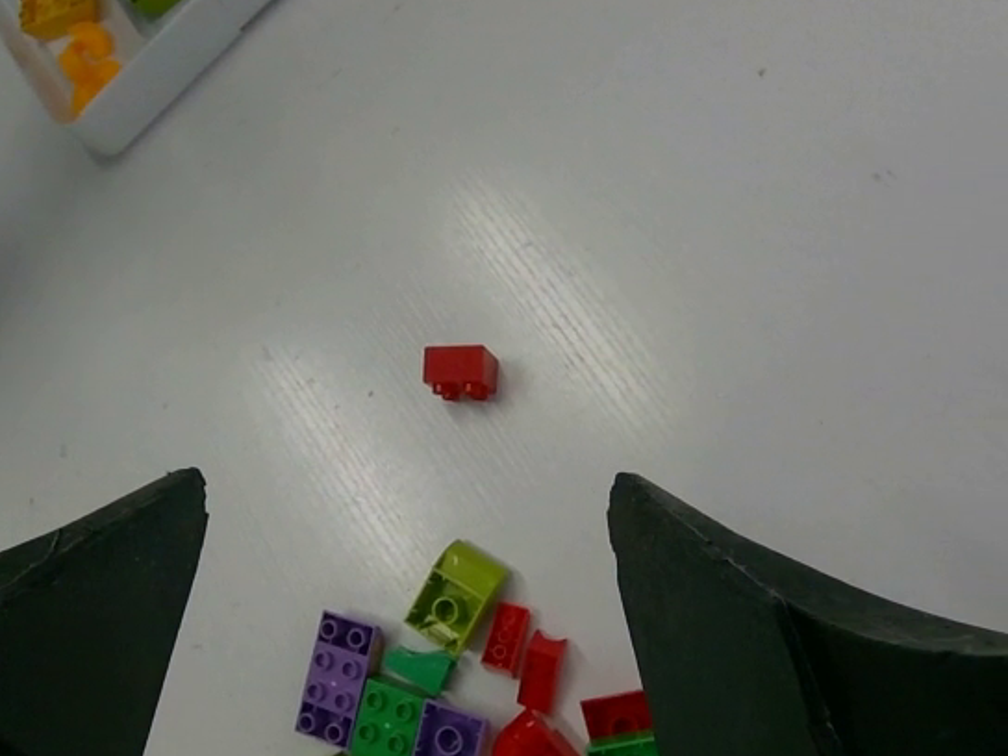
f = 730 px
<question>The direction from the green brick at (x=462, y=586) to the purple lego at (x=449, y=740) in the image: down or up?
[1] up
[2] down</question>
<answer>2</answer>
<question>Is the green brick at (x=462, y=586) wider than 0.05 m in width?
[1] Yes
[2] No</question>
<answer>2</answer>
